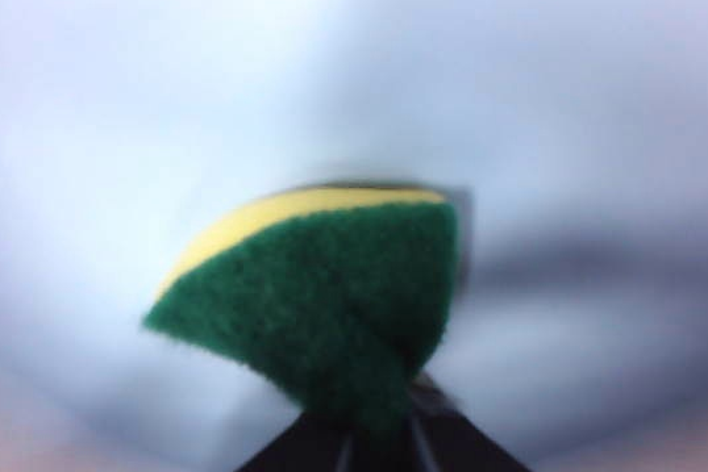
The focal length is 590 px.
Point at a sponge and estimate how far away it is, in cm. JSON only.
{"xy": [319, 287], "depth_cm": 11.0}
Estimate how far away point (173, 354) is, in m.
0.147
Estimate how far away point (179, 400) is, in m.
0.154
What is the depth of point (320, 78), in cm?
11.7
